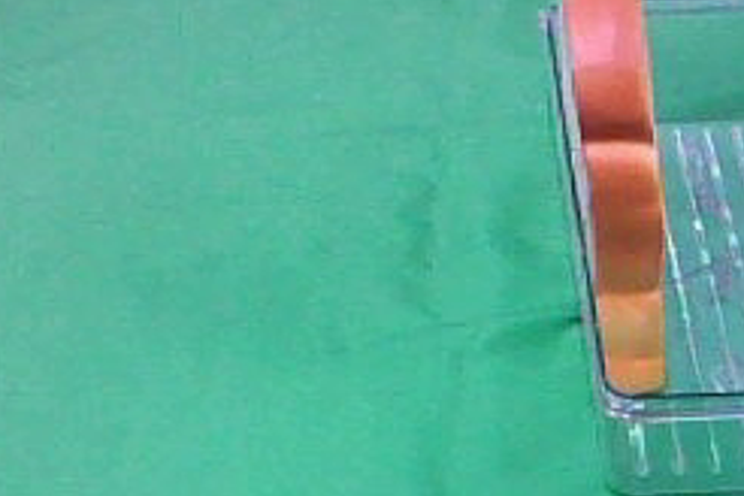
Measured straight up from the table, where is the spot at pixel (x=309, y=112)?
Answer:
0.0 inches.
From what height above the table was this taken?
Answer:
14.1 inches.
